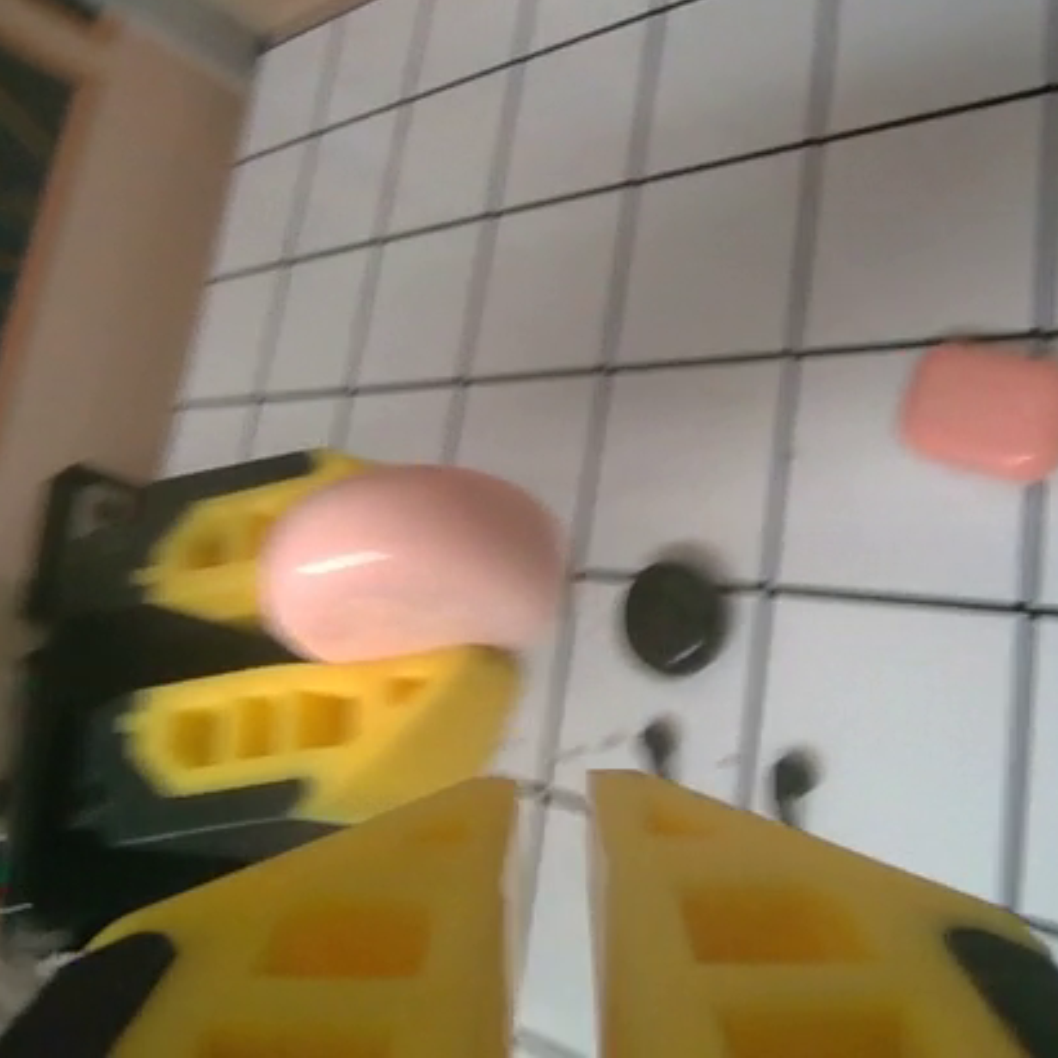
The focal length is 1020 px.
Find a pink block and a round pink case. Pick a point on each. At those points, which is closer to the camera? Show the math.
Pink block: at (989, 411), depth ≈ 35.3 cm
Round pink case: at (406, 556), depth ≈ 15.1 cm
Compare the depths: 15.1 < 35.3
Closer: round pink case
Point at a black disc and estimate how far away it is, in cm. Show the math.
Position in the image: (674, 605)
Edges: (676, 561), (676, 674)
Apparent size = 674 − 561 = 113 px
Actual size ≈ 4.6 cm
Depth = focal length × actual size / apparent size = 1020 × 4.6 / 113 = 41.5 cm
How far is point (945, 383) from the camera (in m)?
0.366
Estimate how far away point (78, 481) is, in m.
0.216
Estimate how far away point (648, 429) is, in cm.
47.3
